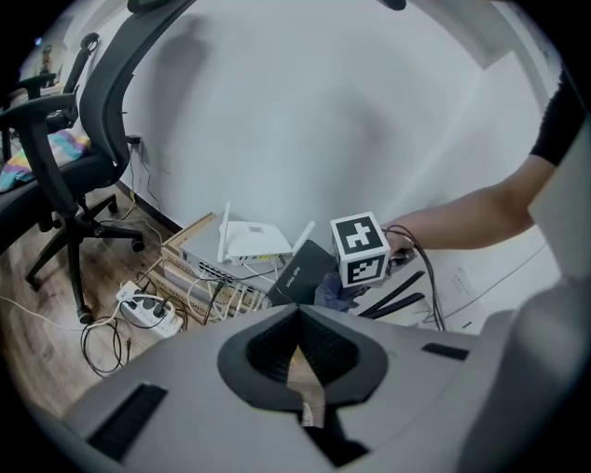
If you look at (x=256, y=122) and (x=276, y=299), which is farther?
(x=256, y=122)

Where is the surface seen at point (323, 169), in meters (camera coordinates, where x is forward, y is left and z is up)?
(0.384, -0.083, 0.197)

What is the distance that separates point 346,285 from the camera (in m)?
0.196

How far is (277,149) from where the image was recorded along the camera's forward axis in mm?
373

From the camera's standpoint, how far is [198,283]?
11.51 inches

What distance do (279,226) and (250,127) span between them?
33.9 cm

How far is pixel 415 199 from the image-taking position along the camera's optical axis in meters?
0.363

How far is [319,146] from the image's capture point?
35.1 cm

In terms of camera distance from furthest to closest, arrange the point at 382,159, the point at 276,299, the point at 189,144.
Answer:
the point at 189,144 > the point at 382,159 > the point at 276,299

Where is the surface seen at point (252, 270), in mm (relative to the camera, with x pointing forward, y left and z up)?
(312, 100, -77)

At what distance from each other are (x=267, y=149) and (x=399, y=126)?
388 mm

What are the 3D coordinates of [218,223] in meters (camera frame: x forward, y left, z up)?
(0.371, 0.219, 0.037)

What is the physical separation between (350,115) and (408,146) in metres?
0.192

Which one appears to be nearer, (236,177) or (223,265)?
(223,265)

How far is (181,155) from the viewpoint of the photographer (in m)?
0.409

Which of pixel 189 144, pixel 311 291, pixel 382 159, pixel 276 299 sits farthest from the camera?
pixel 189 144

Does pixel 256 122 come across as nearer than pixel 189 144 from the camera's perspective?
Yes

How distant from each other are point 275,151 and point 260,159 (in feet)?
0.173

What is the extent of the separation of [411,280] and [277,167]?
0.440m

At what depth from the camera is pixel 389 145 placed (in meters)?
0.310

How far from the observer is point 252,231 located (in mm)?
360

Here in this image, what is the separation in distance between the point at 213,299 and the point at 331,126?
0.502 m

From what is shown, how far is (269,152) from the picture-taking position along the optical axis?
379mm
